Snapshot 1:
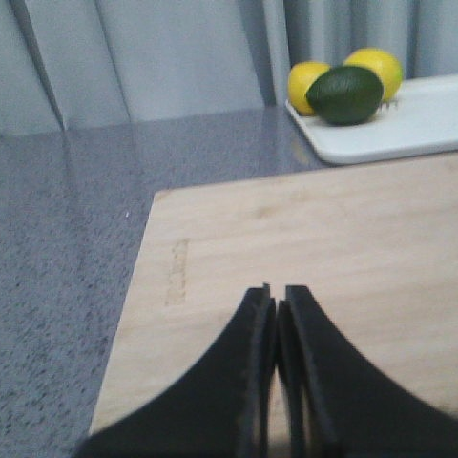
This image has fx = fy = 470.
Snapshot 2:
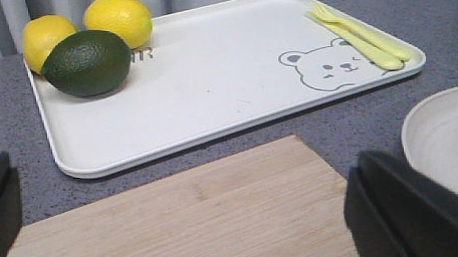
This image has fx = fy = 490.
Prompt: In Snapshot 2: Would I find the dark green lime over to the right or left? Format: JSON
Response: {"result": "left"}

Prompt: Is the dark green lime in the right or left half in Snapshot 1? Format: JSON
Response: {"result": "right"}

